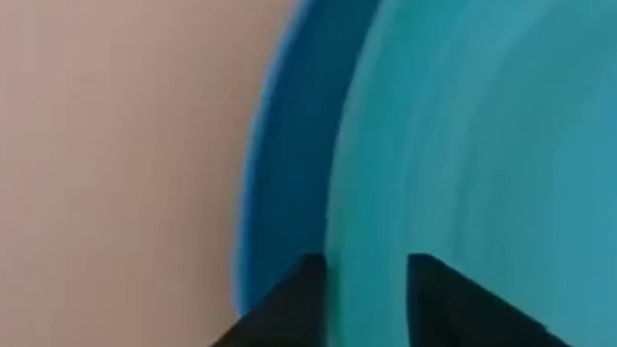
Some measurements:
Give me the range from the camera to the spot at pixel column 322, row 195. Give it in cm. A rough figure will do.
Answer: I'd say 13 cm.
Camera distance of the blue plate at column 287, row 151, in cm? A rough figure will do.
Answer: Somewhere near 12 cm.
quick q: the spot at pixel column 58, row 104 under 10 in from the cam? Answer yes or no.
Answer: yes
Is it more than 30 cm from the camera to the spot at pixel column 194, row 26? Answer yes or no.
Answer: no
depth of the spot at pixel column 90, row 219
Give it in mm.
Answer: Roughly 143 mm.
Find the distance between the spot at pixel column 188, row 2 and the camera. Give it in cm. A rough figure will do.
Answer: Approximately 15 cm.
